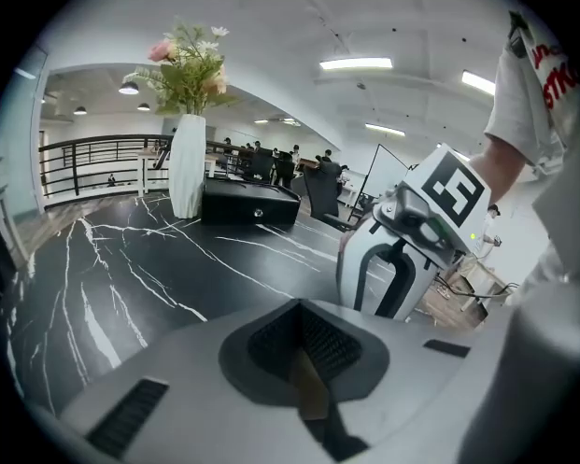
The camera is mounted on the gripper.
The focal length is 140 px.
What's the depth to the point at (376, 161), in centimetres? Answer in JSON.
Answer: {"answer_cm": 199.6}
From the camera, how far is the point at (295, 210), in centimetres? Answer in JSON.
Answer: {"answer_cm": 39.0}
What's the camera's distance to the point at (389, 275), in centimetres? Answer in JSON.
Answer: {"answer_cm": 29.5}
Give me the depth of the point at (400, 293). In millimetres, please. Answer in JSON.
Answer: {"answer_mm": 110}
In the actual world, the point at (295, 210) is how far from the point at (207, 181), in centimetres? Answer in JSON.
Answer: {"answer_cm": 24.5}
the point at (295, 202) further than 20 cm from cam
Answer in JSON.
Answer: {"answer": true}
